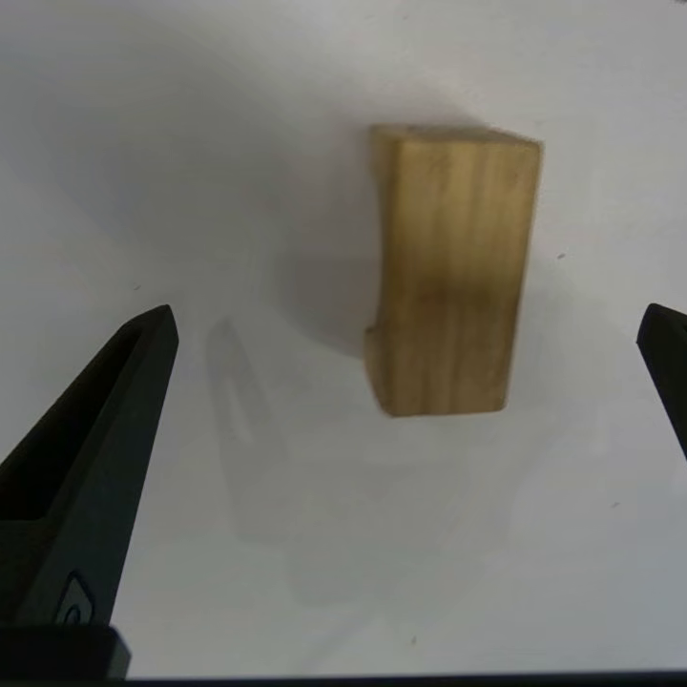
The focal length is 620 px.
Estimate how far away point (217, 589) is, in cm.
19.0
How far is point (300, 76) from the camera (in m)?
0.13
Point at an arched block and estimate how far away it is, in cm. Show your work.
Pixel: (454, 271)
Endpoints: (381, 270), (525, 274)
Size in the image = √((525 - 381)² + (274 - 270)²) = 144 px
Physical size ≈ 3.0 cm
Depth = focal length × physical size / size in the image = 620 × 3.0 / 144 = 12.9 cm
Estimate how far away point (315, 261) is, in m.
0.15
